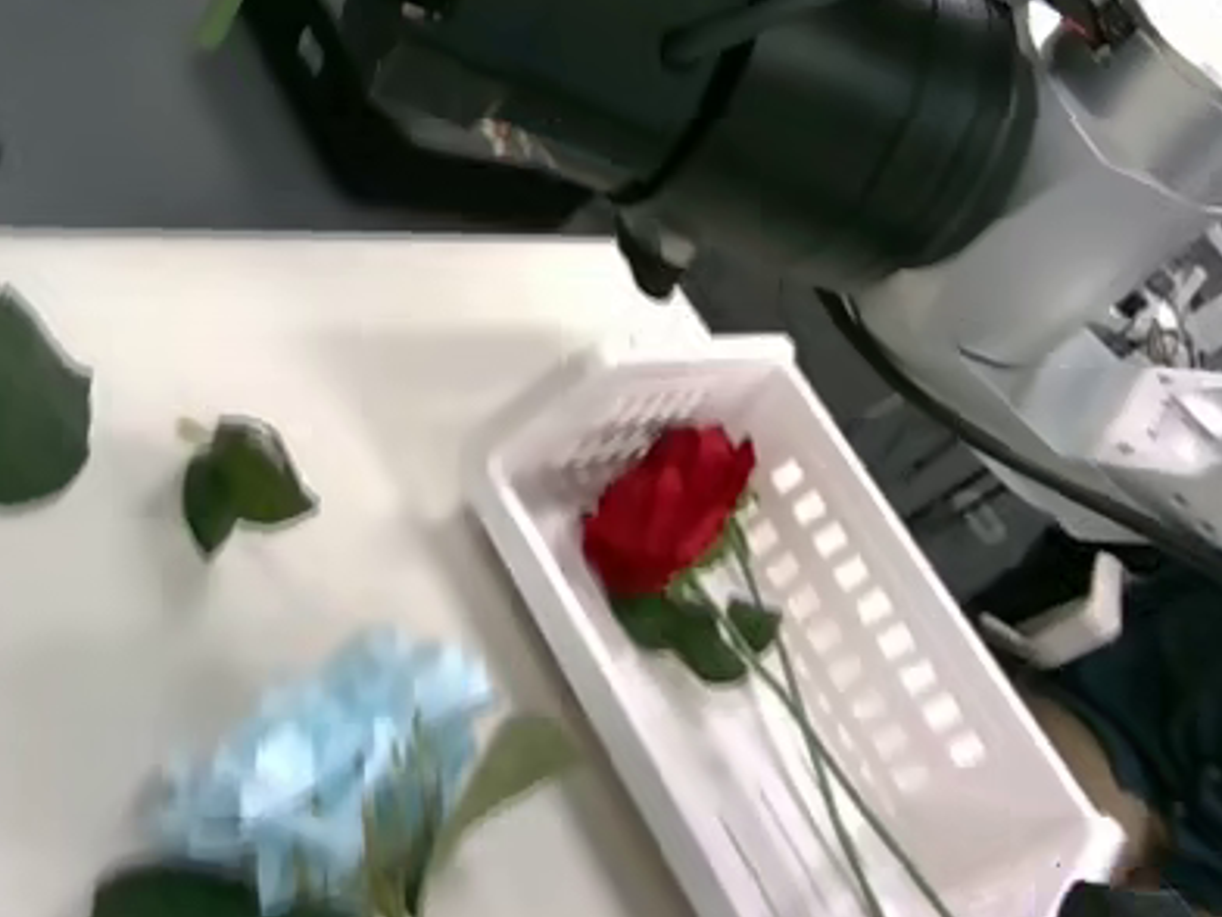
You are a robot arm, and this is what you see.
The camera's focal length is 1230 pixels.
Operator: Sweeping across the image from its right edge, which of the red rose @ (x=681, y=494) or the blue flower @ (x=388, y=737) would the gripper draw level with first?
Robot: the red rose
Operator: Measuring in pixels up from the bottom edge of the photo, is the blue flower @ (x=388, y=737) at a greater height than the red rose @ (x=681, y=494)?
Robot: no
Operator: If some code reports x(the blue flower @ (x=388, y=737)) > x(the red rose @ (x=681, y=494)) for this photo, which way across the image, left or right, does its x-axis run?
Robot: left
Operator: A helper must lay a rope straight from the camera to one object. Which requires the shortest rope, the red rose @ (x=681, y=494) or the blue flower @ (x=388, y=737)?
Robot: the blue flower
